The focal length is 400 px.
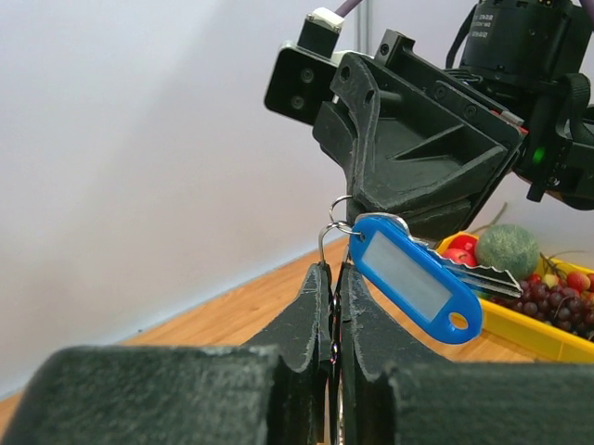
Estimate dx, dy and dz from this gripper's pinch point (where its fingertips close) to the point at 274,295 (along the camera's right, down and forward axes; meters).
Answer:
(-0.059, 0.131, 0.682)

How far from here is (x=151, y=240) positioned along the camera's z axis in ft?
2.448

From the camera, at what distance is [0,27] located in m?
0.545

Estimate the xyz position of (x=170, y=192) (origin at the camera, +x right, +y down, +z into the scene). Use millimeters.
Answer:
(-225, -54, 748)

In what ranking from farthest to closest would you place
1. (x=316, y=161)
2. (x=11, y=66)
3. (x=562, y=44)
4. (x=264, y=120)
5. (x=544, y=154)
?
1. (x=316, y=161)
2. (x=264, y=120)
3. (x=11, y=66)
4. (x=544, y=154)
5. (x=562, y=44)

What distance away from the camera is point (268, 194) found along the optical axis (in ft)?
2.950

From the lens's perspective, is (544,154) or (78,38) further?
(78,38)

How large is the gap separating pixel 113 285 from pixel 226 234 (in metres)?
0.230

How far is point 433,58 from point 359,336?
91.4 centimetres

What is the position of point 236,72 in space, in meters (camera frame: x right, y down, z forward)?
(-0.113, -0.284, 0.777)

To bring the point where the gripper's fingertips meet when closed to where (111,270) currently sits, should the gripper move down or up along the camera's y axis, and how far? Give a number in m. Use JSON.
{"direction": "down", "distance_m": 0.062}

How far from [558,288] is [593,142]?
52.1cm

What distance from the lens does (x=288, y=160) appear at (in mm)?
912

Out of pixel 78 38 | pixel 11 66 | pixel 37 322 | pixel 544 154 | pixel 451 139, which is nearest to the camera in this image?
pixel 451 139

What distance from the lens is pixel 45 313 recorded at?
66.0cm

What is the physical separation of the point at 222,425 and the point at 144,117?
724 millimetres

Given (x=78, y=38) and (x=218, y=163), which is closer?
(x=78, y=38)

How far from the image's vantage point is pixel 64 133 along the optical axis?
2.033ft

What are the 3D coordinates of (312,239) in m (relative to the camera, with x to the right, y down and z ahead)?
(0.041, 0.044, 1.027)

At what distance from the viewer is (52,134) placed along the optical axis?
0.611 meters

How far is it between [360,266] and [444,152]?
3.11 inches

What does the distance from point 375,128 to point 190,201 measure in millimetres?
655

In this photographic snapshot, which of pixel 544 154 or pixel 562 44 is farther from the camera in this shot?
pixel 544 154

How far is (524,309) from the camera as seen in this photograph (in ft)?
2.051

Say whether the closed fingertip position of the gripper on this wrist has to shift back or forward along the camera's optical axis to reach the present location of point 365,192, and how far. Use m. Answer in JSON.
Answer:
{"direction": "back", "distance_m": 0.019}

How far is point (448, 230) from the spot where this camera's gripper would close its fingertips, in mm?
64

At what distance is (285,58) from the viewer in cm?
24.3
